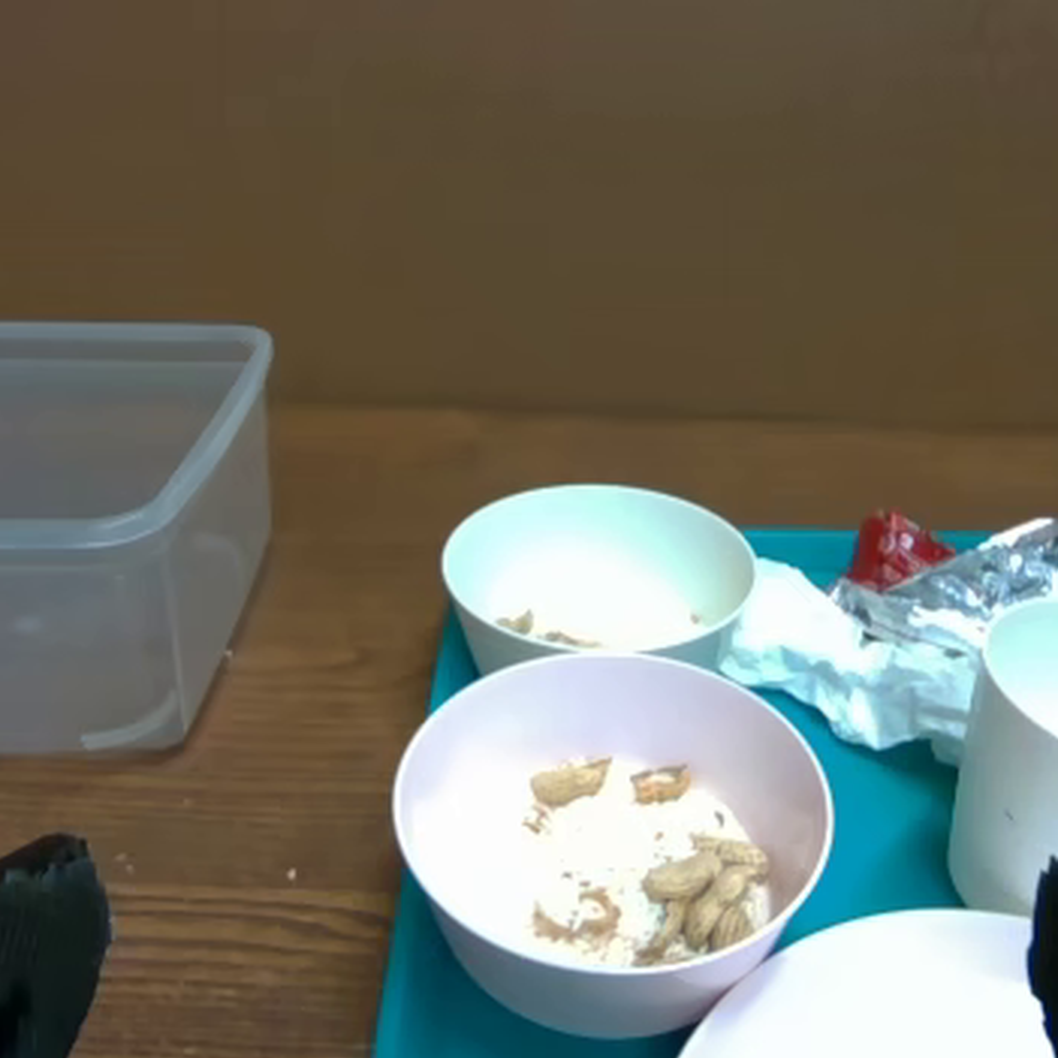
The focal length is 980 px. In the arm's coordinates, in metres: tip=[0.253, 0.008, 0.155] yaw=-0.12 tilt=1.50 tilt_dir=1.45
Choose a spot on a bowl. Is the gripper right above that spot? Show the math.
Bowl: at (580, 706)
Going straight down, the gripper lands: below the image
Error right in the image ≈ 0.009 m
Error up in the image ≈ 0.185 m
Image right, in the arm's axes = (cos(yaw), sin(yaw)) = (cos(-0.12), sin(-0.12)) = (0.993, -0.120)
Image up, in the arm's axes = (-sin(yaw), cos(yaw)) = (0.120, 0.993)
Move = error right × image right + error up × image up = 0.009 × (0.993, -0.120) + 0.185 × (0.120, 0.993) = (0.031, 0.183) m
New position = tip + move = (0.253, 0.008) + (0.031, 0.183) = (0.284, 0.191) m
Length of the move = √(0.031² + 0.183²) = 0.186 m
Lined up (within 0.02 m)? 0.186 ≥ 0.02, so no
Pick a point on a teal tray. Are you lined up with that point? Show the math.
Teal tray: at (453, 1038)
Going straight down, the gripper lands: below the image
Error right in the image ≈ -0.023 m
Error up in the image ≈ 0.089 m
Image right, in the arm's axes = (cos(yaw), sin(yaw)) = (cos(-0.12), sin(-0.12)) = (0.993, -0.120)
Image up, in the arm's axes = (-sin(yaw), cos(yaw)) = (0.120, 0.993)
Move = error right × image right + error up × image up = -0.023 × (0.993, -0.120) + 0.089 × (0.120, 0.993) = (-0.012, 0.091) m
New position = tip + move = (0.253, 0.008) + (-0.012, 0.091) = (0.241, 0.099) m
Length of the move = √((-0.012)² + 0.091²) = 0.092 m
Lined up (within 0.02 m)? 0.092 ≥ 0.02, so no
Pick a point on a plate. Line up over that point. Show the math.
Plate: at (893, 999)
Going straight down, the gripper lands: below the image
Error right in the image ≈ 0.091 m
Error up in the image ≈ 0.096 m
Image right, in the arm's axes = (cos(yaw), sin(yaw)) = (cos(-0.12), sin(-0.12)) = (0.993, -0.120)
Image up, in the arm's axes = (-sin(yaw), cos(yaw)) = (0.120, 0.993)
Move = error right × image right + error up × image up = 0.091 × (0.993, -0.120) + 0.096 × (0.120, 0.993) = (0.102, 0.084) m
New position = tip + move = (0.253, 0.008) + (0.102, 0.084) = (0.355, 0.092) m
Length of the move = √(0.102² + 0.084²) = 0.132 m
Lined up already (within 0.02 m)? 0.132 ≥ 0.02, so no
